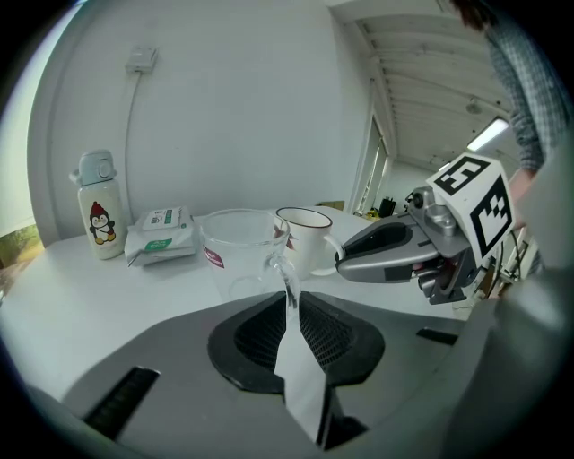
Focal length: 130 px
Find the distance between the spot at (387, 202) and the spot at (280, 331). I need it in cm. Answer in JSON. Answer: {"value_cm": 498.1}
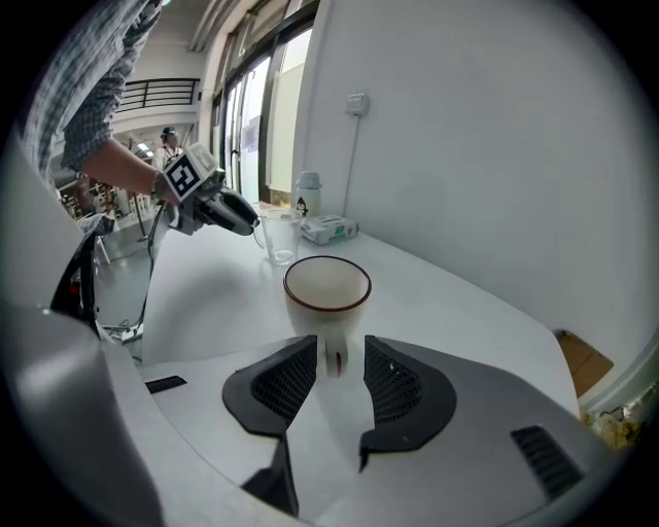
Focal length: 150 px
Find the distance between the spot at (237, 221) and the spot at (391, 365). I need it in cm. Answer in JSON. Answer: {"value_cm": 31.1}
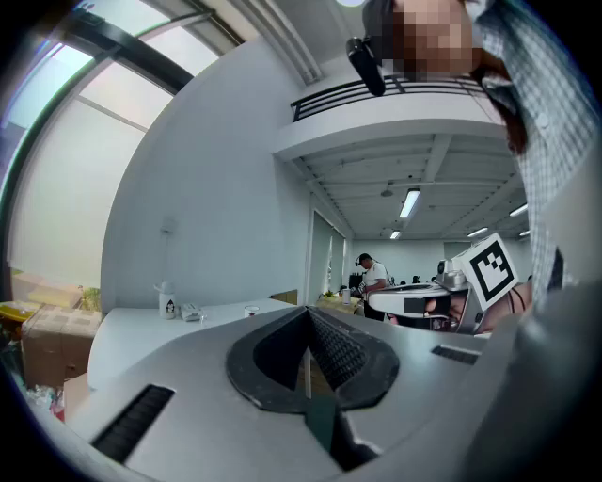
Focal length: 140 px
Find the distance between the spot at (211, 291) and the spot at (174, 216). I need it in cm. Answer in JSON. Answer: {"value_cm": 59.4}
